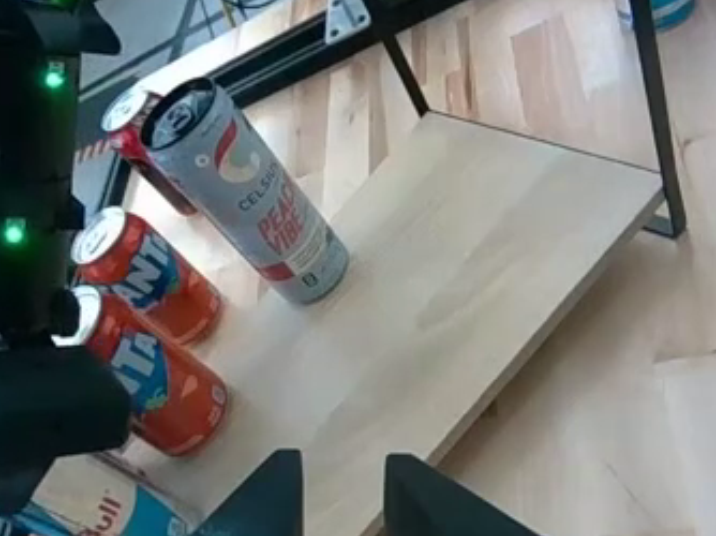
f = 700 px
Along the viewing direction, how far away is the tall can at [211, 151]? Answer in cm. Relative to the camera, the tall can at [211, 151] sits at a depth of 38.3 centimetres.
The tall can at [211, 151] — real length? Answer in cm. Lengthwise, the tall can at [211, 151] comes in at around 16.0 centimetres.
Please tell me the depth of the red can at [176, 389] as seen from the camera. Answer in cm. The photo places the red can at [176, 389] at a depth of 43.0 centimetres.
